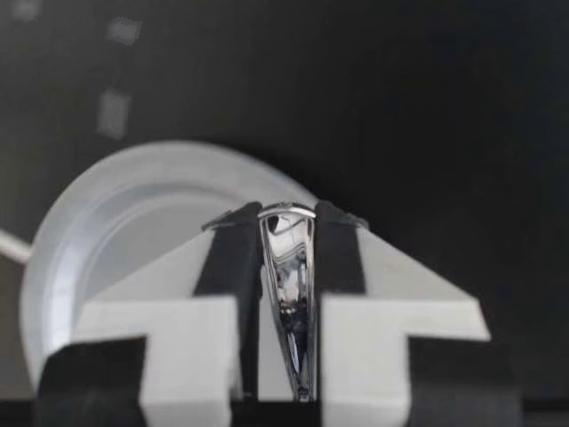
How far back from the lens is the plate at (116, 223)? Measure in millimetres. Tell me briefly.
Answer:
Maybe 335 mm.
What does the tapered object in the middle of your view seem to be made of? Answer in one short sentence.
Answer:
It seems to be made of polished metal.
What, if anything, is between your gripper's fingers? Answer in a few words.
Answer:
A shiny silver utensil handle
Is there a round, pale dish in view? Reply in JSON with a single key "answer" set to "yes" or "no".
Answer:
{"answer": "yes"}
